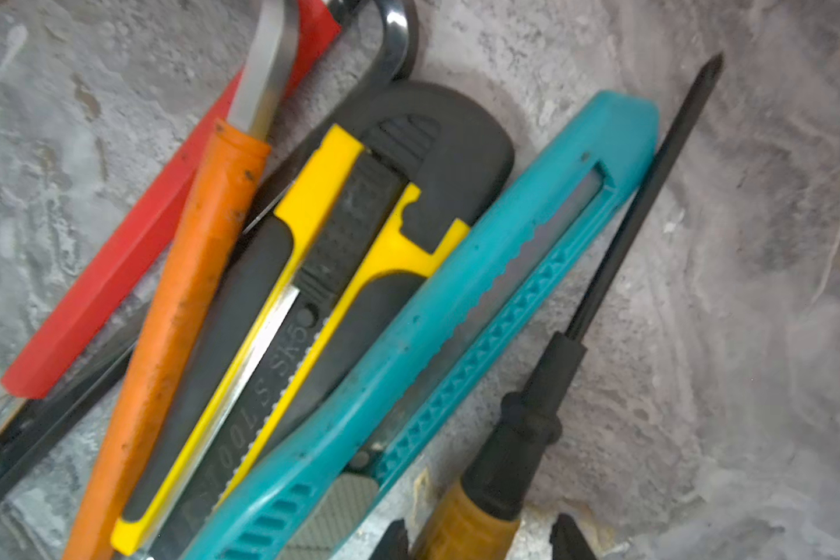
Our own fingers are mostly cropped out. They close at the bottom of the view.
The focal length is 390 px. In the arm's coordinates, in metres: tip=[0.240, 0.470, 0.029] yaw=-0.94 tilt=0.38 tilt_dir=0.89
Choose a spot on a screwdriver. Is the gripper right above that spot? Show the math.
Screwdriver: pixel (471, 528)
Where the gripper would land: (469, 542)
Error right in the image ≈ 0.001 m
Error up in the image ≈ 0.010 m
Image right, in the arm's axes = (cos(yaw), sin(yaw)) = (cos(-0.94), sin(-0.94)) = (0.590, -0.808)
Image up, in the arm's axes = (-sin(yaw), cos(yaw)) = (0.808, 0.590)
Move = error right × image right + error up × image up = 0.001 × (0.590, -0.808) + 0.010 × (0.808, 0.590) = (0.009, 0.005) m
Target = tip + move = (0.240, 0.470) + (0.009, 0.005) = (0.249, 0.475) m
Distance to move = √(0.009² + 0.005²) = 0.010 m
Lined up (within 0.02 m)? 0.010 < 0.02, so yes
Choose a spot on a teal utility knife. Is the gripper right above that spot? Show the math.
Teal utility knife: pixel (308, 494)
Where the gripper would land: (469, 542)
Error right in the image ≈ -0.036 m
Error up in the image ≈ 0.014 m
Image right, in the arm's axes = (cos(yaw), sin(yaw)) = (cos(-0.94), sin(-0.94)) = (0.590, -0.808)
Image up, in the arm's axes = (-sin(yaw), cos(yaw)) = (0.808, 0.590)
Move = error right × image right + error up × image up = -0.036 × (0.590, -0.808) + 0.014 × (0.808, 0.590) = (-0.010, 0.037) m
Target = tip + move = (0.240, 0.470) + (-0.010, 0.037) = (0.230, 0.507) m
Distance to move = √((-0.010)² + 0.037²) = 0.038 m
Lined up (within 0.02 m)? 0.038 ≥ 0.02, so no
